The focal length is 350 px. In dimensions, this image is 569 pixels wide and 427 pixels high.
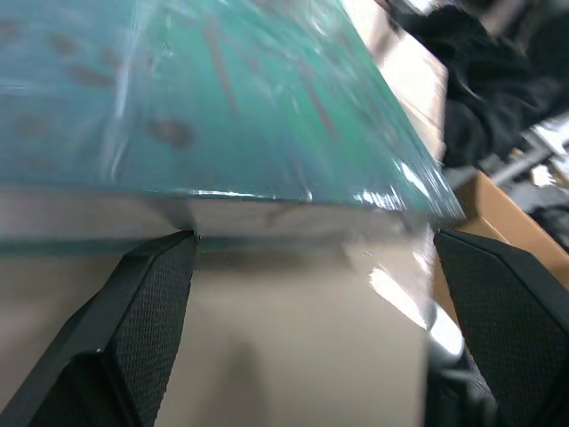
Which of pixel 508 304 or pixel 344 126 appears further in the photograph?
pixel 344 126

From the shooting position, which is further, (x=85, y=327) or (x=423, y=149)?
(x=423, y=149)

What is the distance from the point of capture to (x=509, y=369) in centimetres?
6.9

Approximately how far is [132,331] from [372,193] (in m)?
0.094

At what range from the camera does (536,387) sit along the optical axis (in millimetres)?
62

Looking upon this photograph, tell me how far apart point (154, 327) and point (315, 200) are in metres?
0.056

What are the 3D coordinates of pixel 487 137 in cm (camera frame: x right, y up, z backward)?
(43.5, 16.6, -74.5)

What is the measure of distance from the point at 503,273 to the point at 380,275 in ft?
0.392

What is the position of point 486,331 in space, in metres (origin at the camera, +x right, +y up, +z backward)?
(0.045, -0.026, -0.077)

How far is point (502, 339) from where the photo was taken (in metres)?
0.072

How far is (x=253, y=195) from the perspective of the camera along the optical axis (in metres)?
0.094

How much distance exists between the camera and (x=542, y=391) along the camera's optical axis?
0.061 metres

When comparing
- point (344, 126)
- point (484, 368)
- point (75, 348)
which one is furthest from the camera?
point (344, 126)

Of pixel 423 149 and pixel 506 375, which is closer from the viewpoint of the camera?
pixel 506 375

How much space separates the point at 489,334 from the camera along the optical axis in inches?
2.99

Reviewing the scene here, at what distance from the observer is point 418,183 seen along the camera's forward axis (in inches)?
6.26

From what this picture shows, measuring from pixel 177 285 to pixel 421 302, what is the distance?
156 millimetres

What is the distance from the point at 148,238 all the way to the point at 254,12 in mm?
131

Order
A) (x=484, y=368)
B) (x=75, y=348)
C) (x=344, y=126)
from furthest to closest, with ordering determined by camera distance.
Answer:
(x=344, y=126)
(x=484, y=368)
(x=75, y=348)

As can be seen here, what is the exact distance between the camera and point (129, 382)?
0.198 feet

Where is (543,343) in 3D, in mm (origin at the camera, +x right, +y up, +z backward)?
(46, -23, -62)

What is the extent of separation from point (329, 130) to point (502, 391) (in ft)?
0.338

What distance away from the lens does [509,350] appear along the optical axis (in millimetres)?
69
